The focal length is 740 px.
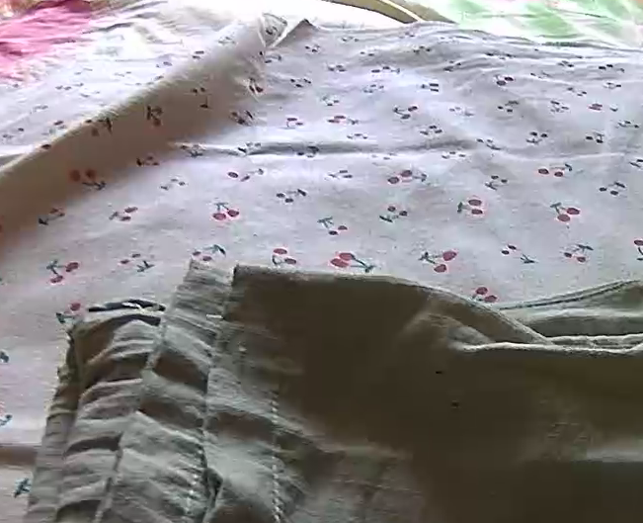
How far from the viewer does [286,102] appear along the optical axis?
1.460 ft

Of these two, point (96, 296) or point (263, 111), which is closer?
point (96, 296)

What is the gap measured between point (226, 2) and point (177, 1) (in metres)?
0.05

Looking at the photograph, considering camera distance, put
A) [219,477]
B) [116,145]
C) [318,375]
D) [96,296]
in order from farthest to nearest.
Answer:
[116,145] → [96,296] → [318,375] → [219,477]

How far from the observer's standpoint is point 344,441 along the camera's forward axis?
0.17 meters

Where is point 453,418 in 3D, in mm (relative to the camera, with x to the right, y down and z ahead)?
(32, 38, 172)

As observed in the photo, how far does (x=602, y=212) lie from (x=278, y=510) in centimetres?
23.3

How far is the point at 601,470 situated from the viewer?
157 millimetres

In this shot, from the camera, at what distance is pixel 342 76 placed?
0.47m

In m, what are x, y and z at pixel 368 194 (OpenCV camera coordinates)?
(0.021, -0.031, 0.343)

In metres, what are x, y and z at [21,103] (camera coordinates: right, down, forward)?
(-0.202, -0.109, 0.454)

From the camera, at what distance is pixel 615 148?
374 millimetres

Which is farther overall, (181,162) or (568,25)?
(568,25)

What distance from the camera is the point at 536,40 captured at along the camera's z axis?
0.55m

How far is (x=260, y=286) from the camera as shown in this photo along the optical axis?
0.655ft

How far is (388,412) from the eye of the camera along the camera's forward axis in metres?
0.18

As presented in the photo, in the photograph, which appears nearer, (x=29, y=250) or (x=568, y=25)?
(x=29, y=250)

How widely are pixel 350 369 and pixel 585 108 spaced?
0.30 m

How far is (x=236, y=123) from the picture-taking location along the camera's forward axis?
416 mm

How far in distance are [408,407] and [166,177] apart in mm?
214

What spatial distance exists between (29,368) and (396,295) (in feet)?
0.43

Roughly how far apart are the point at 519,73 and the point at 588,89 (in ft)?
0.15

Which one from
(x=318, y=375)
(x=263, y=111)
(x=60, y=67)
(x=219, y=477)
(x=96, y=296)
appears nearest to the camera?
(x=219, y=477)
